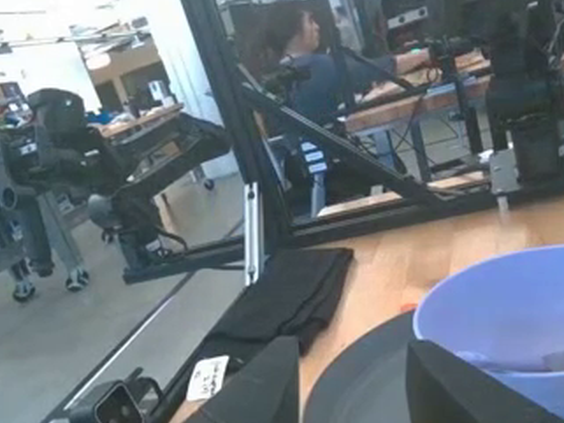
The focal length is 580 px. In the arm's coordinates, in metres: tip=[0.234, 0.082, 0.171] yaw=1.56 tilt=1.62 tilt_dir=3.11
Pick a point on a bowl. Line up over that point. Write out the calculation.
Bowl: at (563, 330)
Spot straight below the gripper: below the image
Gap right in the image ≈ 0.128 m
Gap up in the image ≈ 0.256 m
Image right, in the arm's axes = (cos(yaw), sin(yaw)) = (cos(1.56), sin(1.56)) = (0.011, 1.000)
Image up, in the arm's axes = (-sin(yaw), cos(yaw)) = (-1.000, 0.011)
Move = gap right × image right + gap up × image up = 0.128 × (0.011, 1.000) + 0.256 × (-1.000, 0.011) = (-0.255, 0.131) m
Goal = tip + move = (0.234, 0.082) + (-0.255, 0.131) = (-0.021, 0.213) m
Distance to move = √((-0.255)² + 0.131²) = 0.287 m
Lined up already (within 0.02 m)? 0.287 ≥ 0.02, so no
